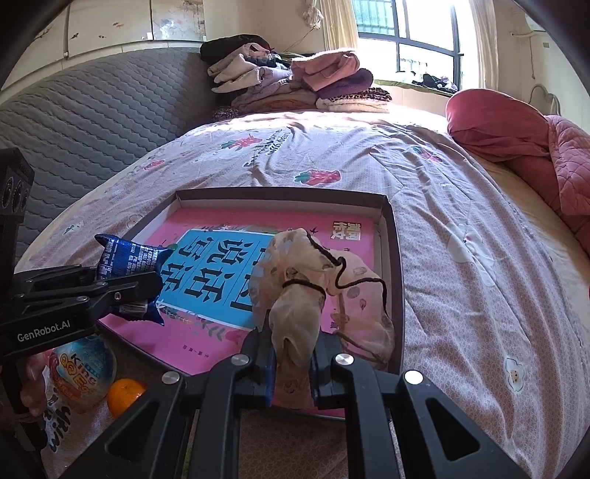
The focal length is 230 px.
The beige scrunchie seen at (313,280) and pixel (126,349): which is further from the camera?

pixel (126,349)

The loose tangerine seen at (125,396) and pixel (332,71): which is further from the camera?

pixel (332,71)

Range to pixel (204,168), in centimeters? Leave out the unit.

43.1

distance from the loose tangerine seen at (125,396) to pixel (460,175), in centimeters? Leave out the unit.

55.3

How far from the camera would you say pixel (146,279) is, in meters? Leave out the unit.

0.134

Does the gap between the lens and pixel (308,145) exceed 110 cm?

No.

